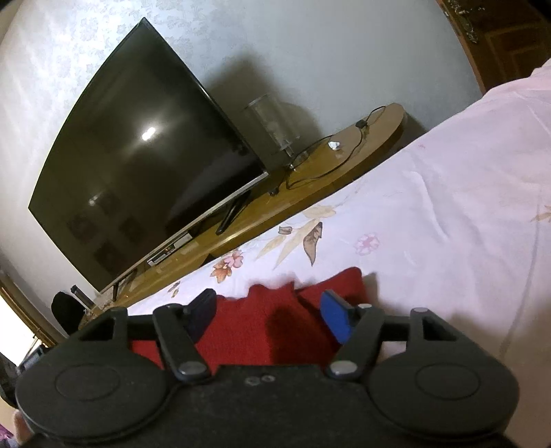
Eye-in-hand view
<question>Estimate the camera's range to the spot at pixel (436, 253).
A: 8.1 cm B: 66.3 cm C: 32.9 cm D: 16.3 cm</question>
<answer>D</answer>
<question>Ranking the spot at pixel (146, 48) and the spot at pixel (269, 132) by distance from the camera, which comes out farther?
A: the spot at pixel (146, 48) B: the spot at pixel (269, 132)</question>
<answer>B</answer>
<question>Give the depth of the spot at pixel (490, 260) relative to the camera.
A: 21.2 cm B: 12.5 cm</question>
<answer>B</answer>
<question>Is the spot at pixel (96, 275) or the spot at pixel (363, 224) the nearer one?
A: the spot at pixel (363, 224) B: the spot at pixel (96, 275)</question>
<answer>A</answer>
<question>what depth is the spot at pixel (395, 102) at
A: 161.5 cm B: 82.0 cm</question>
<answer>B</answer>
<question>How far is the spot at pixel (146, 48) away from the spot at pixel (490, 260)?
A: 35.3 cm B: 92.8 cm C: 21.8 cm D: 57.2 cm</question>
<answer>B</answer>
